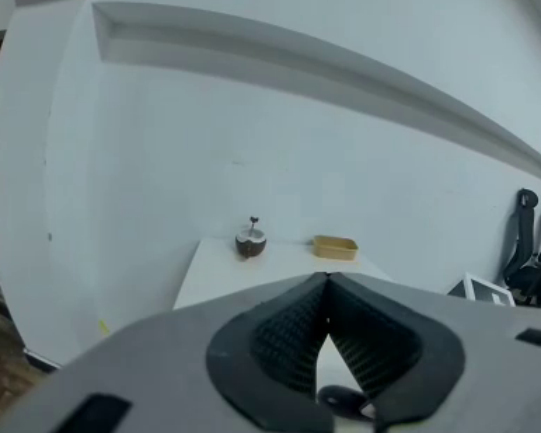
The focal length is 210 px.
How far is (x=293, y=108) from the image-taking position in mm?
710

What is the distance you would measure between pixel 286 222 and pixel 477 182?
121.1 centimetres

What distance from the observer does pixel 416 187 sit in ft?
2.814

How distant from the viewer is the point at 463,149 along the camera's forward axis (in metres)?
0.824

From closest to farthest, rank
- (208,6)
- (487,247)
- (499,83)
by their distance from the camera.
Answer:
(208,6) → (499,83) → (487,247)

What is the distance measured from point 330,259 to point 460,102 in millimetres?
925

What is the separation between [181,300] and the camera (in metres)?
0.485

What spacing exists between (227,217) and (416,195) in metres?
0.877

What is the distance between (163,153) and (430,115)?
1.195m

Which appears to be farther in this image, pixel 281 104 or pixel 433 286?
pixel 433 286

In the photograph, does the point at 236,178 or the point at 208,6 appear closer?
the point at 208,6

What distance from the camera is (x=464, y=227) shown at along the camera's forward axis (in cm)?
98.4

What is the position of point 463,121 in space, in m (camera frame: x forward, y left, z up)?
(0.769, -1.052, 0.495)

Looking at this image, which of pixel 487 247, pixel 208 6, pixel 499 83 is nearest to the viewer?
pixel 208 6

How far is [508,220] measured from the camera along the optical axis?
41.44 inches

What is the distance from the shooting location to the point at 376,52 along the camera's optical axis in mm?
521

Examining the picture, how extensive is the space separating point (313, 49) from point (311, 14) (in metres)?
0.126

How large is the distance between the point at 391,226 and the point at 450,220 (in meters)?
0.455

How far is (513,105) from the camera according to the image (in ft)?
2.023

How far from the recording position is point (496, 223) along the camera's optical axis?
1034mm

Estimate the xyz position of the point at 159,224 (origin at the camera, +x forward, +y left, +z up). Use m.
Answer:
(0.800, 0.419, -0.042)

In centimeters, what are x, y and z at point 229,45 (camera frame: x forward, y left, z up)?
(61.9, 18.4, 59.6)

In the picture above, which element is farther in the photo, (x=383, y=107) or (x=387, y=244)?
(x=387, y=244)
